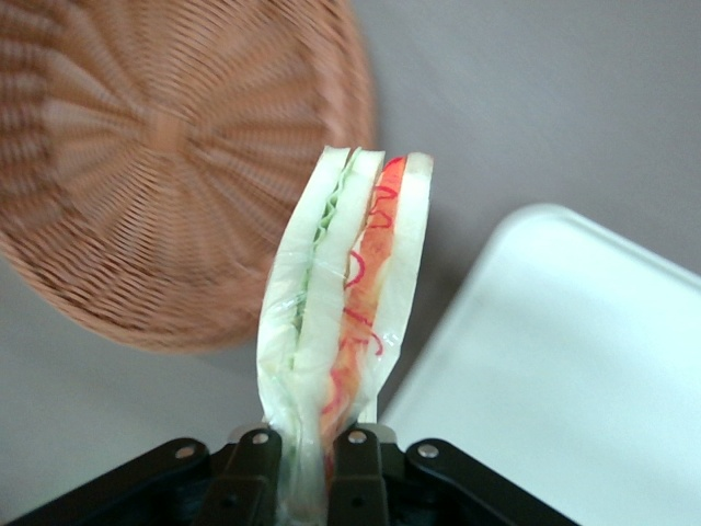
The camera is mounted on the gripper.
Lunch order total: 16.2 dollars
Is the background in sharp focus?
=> No, it's slightly blurry.
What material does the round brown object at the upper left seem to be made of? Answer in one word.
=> Wicker
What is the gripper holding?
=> A wrapped sandwich.
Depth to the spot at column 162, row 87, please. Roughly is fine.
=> Around 29cm.
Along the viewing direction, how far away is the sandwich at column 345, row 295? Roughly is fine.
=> Around 14cm.
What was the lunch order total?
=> The lunch order total was 16.2 dollars.
